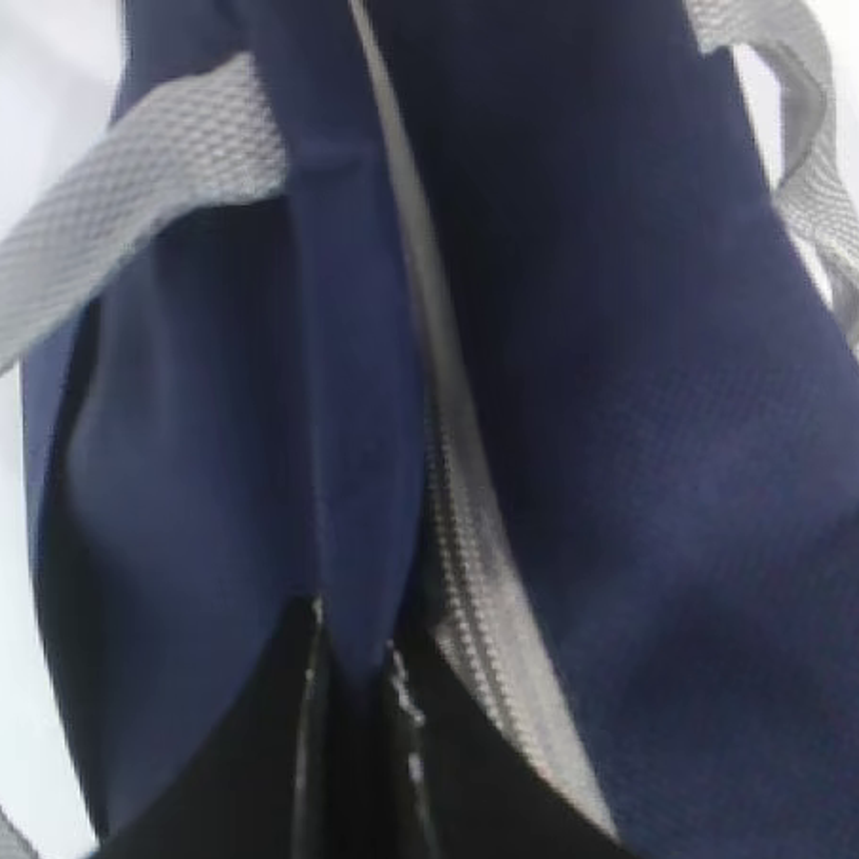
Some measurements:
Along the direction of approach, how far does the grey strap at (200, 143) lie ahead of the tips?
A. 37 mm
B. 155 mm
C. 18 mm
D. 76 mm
A

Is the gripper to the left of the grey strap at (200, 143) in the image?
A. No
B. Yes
A

